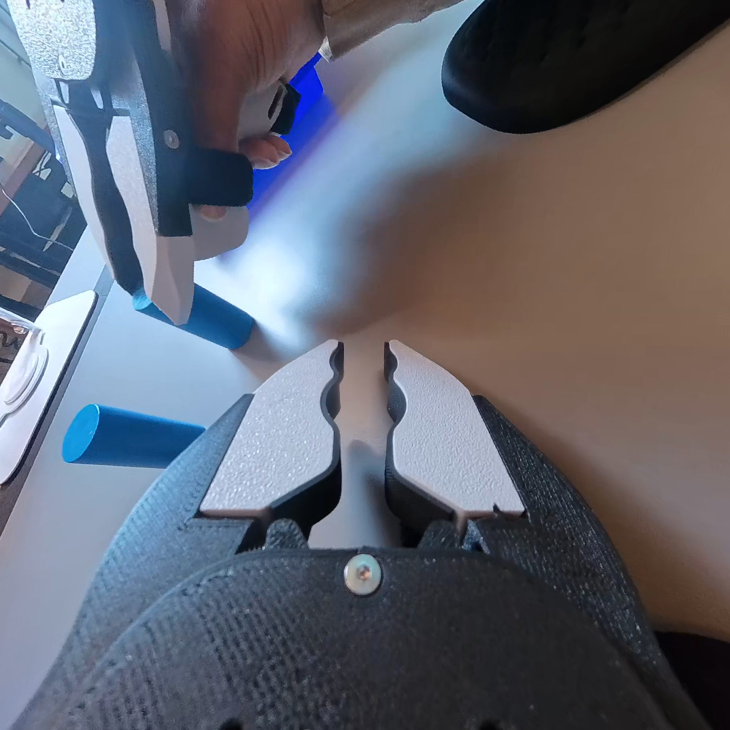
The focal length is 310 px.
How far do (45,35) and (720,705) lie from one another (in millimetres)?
291

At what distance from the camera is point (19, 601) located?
22.7 cm

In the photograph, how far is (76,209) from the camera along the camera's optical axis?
66.36 inches

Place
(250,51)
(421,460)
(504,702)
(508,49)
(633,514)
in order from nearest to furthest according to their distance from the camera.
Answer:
(504,702)
(421,460)
(633,514)
(250,51)
(508,49)

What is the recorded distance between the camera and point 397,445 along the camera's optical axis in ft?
0.256

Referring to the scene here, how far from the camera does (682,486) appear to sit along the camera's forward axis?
9.5cm

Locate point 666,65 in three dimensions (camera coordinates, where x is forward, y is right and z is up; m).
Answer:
(0.145, 0.143, 0.142)

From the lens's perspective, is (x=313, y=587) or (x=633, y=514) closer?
(x=313, y=587)

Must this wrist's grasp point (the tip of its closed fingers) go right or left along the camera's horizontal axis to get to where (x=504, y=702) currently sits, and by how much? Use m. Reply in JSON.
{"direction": "right", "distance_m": 0.018}

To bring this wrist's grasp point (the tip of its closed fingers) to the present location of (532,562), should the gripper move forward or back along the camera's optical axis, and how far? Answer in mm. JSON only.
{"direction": "back", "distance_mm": 89}

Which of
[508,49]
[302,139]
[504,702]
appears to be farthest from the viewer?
[302,139]

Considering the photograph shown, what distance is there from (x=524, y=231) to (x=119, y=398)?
0.327m

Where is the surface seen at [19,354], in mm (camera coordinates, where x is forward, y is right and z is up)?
(405, -456, 13)

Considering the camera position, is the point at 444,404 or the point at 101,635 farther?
the point at 444,404

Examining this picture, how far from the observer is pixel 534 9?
0.171m

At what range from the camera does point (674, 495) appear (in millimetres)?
95

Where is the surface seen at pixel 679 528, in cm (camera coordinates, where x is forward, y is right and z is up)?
(9.2, 9.5, -4.9)

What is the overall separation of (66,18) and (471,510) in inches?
7.75

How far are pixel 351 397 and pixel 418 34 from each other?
31.0cm

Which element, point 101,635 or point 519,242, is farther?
point 519,242

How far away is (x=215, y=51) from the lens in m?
0.125

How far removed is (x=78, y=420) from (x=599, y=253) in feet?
0.858

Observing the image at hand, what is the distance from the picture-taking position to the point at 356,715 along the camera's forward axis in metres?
0.037

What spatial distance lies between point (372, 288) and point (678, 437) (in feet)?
0.473

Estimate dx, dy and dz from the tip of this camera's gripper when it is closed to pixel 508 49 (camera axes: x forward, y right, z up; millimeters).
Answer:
(26, 80, 167)

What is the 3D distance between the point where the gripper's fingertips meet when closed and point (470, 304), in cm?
5.6

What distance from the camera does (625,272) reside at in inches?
4.85
